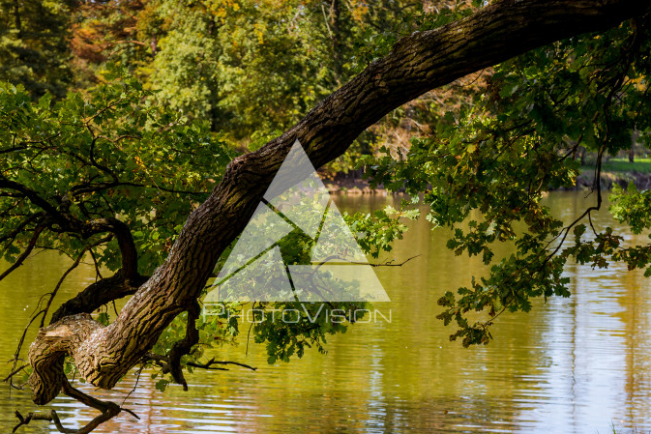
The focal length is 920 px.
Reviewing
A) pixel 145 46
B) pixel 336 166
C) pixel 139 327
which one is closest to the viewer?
pixel 139 327

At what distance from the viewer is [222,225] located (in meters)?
4.70

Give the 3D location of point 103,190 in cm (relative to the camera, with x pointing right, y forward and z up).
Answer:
(-168, 695, 20)

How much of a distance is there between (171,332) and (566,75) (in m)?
3.78

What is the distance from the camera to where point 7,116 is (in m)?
6.35

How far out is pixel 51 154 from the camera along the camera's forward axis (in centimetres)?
669

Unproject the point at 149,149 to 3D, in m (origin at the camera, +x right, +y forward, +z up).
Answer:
(-1.34, 7.01, 0.52)

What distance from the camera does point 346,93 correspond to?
442cm

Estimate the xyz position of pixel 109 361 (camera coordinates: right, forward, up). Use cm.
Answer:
(-121, 512, -81)

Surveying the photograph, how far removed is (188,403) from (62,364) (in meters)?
5.54

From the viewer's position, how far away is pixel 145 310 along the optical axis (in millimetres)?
4938

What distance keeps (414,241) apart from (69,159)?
84.5 ft

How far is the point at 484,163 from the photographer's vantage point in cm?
531

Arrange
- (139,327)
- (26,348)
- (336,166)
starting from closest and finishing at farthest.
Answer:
(139,327) → (26,348) → (336,166)

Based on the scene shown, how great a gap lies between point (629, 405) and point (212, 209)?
8.50m

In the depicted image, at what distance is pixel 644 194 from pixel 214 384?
688 centimetres

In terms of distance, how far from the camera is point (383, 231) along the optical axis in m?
7.16

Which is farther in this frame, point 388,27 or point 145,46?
point 145,46

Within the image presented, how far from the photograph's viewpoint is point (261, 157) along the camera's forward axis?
466 centimetres

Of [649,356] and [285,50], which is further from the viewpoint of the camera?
[285,50]

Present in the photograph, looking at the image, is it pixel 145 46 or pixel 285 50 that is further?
pixel 145 46

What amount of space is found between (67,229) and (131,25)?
49.3 m

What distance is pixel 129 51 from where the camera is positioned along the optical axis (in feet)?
168
